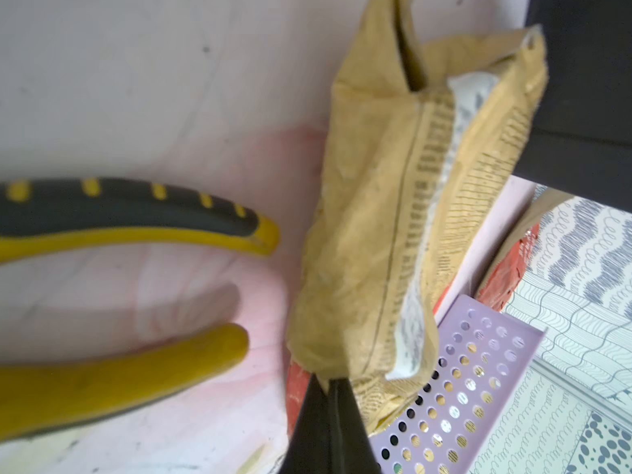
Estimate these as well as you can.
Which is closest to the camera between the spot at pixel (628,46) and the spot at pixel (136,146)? the spot at pixel (136,146)
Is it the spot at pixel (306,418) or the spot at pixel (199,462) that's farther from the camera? the spot at pixel (199,462)
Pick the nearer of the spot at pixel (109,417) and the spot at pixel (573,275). the spot at pixel (109,417)
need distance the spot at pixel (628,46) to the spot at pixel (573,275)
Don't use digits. forty-nine centimetres
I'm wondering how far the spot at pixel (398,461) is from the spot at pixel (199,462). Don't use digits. twenty-two centimetres
